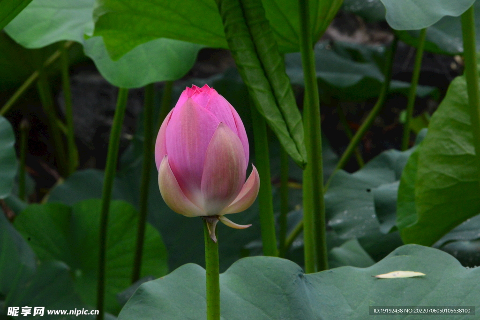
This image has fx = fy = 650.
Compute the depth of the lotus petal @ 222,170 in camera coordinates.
~468 mm.
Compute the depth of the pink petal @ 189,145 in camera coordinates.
~473 mm.
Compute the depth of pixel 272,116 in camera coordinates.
~579 mm.
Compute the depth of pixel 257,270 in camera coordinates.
~641 mm.
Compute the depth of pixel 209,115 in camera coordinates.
~476 mm.
